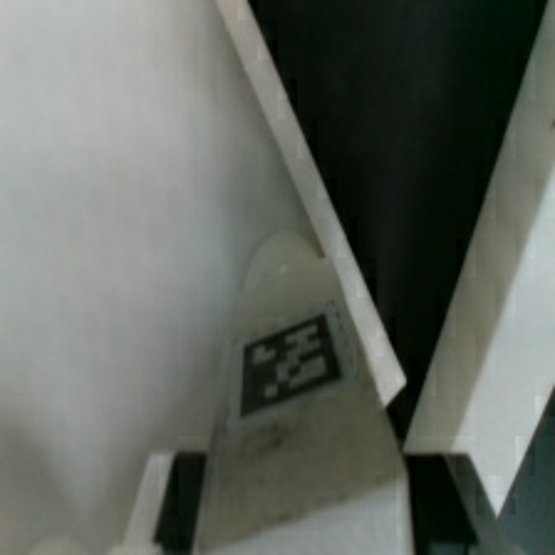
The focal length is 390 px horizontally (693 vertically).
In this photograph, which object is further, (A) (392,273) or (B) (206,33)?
(A) (392,273)

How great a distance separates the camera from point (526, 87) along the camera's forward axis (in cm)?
11.9

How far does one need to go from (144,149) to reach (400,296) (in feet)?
0.30

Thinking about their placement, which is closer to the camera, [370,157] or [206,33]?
[206,33]

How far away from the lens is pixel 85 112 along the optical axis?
11.8 centimetres

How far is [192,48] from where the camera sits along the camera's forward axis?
0.371 ft

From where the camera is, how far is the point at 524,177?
0.11 m

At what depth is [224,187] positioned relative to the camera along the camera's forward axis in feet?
0.40

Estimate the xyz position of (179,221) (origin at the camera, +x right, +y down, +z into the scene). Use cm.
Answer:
(-3.2, -0.9, 12.4)

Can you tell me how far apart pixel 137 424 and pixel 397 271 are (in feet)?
0.32

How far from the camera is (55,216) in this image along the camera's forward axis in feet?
0.41

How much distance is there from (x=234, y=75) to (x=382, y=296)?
0.227 feet

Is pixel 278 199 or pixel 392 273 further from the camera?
pixel 392 273

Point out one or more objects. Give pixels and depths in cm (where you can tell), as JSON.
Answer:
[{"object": "leg", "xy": [288, 367]}, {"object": "panel", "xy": [112, 224], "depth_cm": 12.5}]

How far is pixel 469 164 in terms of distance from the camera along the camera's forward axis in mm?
128

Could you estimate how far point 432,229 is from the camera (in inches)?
5.31

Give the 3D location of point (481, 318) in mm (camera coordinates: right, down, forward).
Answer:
(62, 8, 121)

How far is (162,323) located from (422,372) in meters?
0.10
